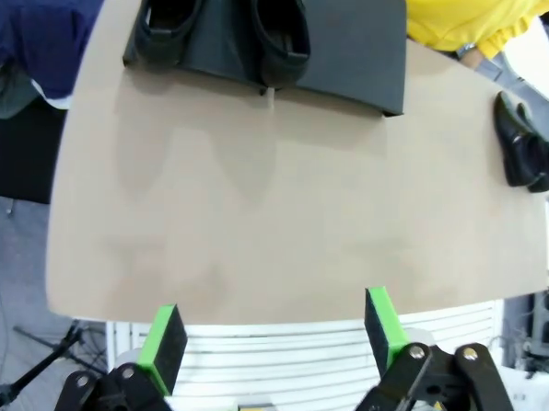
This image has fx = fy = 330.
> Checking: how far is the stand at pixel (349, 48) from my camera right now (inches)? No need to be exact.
19 inches
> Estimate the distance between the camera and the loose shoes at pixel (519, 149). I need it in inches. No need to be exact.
26 inches
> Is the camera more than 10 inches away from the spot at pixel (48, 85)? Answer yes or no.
Yes
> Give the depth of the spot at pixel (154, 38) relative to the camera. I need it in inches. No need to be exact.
13 inches
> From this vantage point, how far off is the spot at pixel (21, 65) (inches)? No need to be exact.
29 inches
